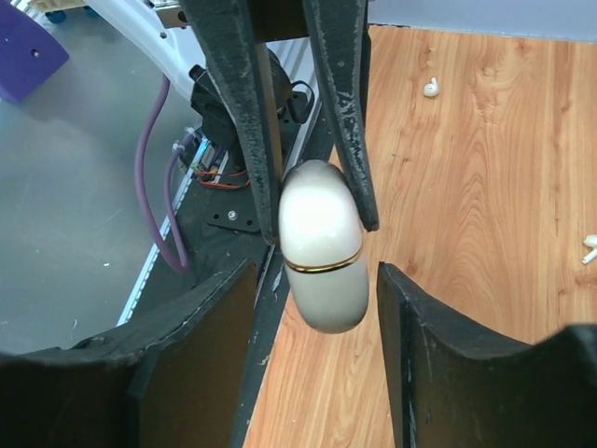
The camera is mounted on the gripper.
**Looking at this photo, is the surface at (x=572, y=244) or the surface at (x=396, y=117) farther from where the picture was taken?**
the surface at (x=396, y=117)

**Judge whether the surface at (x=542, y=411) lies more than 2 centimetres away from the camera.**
yes

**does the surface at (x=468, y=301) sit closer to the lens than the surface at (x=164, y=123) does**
yes

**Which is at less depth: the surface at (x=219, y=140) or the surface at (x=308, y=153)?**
the surface at (x=219, y=140)

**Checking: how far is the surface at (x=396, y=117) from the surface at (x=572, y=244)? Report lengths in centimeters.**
around 23.7 centimetres

